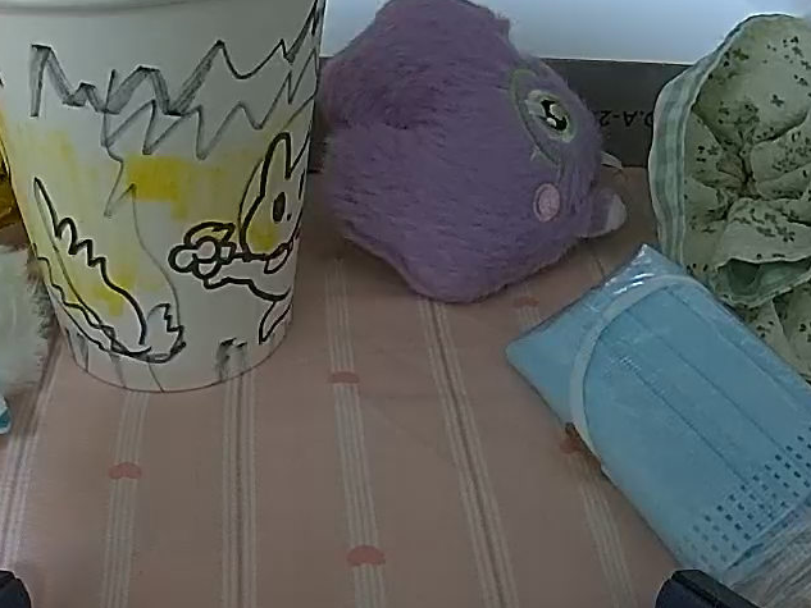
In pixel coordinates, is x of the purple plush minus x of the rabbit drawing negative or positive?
positive
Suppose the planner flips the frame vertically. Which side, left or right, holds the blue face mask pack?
right
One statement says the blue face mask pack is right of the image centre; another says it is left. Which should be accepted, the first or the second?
the first
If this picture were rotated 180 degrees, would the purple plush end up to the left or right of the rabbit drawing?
left
